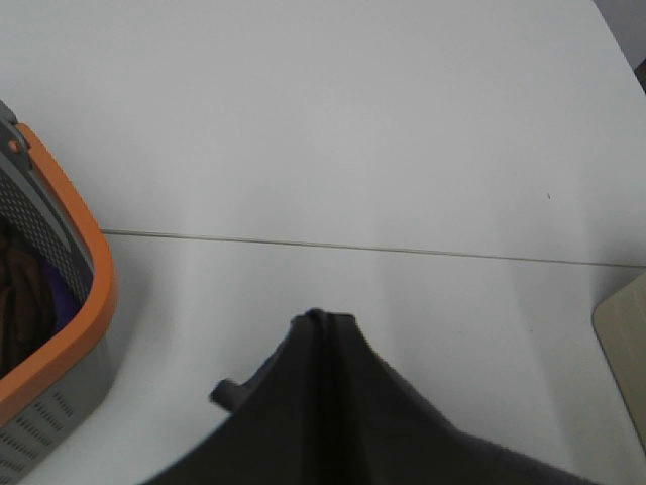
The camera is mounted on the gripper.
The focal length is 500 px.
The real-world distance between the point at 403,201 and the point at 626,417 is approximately 12.6 inches.
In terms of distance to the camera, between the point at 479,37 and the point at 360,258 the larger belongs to the point at 479,37.
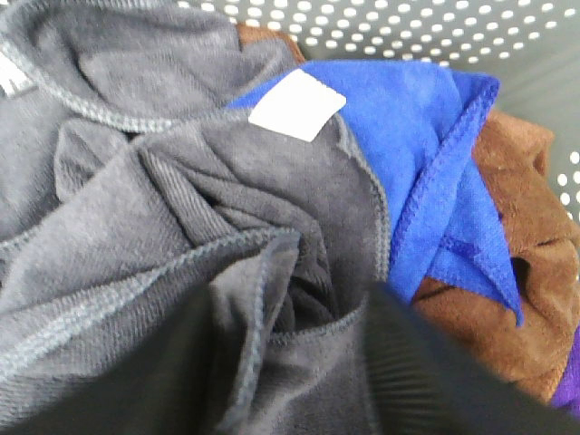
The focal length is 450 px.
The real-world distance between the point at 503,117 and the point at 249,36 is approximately 5.3 inches.
